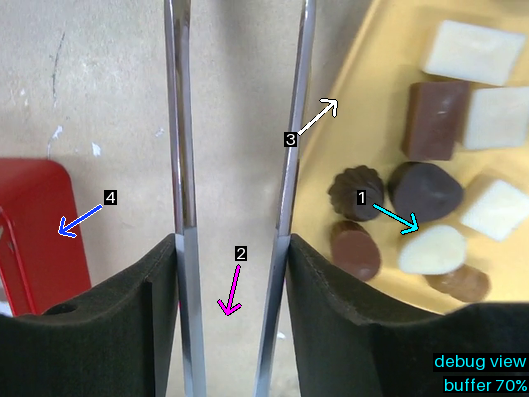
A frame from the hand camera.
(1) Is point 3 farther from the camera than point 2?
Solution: Nope
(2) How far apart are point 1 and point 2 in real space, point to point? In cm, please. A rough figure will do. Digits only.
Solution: 13
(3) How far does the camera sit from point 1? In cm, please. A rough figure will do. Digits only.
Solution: 20
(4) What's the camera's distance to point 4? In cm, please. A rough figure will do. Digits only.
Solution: 18
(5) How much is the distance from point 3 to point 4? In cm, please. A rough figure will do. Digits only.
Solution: 16
